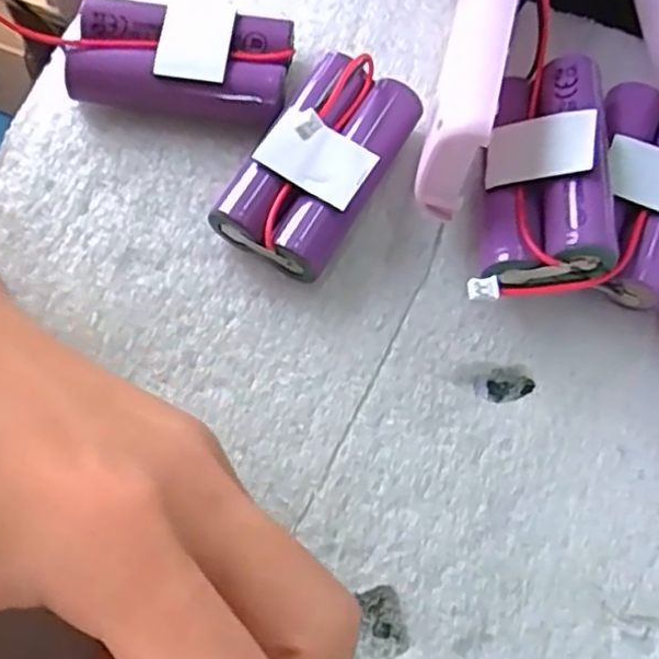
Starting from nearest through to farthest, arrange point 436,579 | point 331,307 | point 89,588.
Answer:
point 89,588 < point 436,579 < point 331,307

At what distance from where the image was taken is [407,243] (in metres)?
0.224

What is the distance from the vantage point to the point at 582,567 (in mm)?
199

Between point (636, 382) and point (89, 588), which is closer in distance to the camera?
point (89, 588)

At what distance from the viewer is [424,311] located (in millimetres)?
219

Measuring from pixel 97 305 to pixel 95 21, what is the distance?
9.1cm

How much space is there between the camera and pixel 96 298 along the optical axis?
0.681 feet

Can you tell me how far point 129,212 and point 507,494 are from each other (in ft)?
0.444

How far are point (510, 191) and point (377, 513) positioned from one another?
97 mm

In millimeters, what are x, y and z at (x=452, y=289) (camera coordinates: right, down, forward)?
(36, -12, 221)

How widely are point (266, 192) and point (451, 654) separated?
0.432 ft

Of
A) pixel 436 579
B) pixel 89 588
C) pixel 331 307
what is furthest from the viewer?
pixel 331 307

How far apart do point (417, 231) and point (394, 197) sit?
0.53 inches

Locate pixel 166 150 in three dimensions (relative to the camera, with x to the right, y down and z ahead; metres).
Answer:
(-0.051, -0.056, 0.230)

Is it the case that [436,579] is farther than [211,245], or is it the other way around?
[211,245]

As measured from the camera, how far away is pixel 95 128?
0.753 feet

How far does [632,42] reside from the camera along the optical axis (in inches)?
10.28

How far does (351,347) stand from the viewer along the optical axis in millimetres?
213

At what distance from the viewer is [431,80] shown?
243 millimetres

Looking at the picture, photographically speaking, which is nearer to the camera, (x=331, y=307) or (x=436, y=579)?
(x=436, y=579)

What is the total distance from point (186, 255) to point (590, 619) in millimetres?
148

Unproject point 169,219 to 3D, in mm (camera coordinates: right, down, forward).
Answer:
(-48, -33, 221)

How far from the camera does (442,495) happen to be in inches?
7.96
